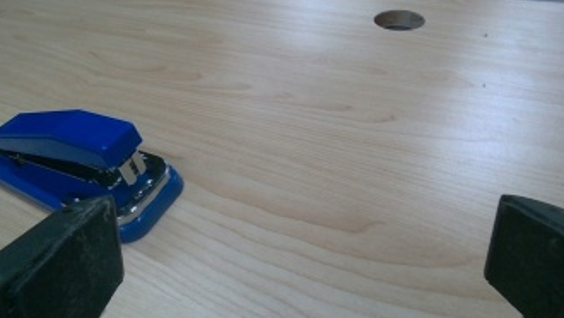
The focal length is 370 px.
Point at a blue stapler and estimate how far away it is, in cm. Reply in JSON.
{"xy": [69, 158], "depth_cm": 19.8}
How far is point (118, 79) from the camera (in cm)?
33.3
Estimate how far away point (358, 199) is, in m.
0.218
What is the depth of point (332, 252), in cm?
19.4
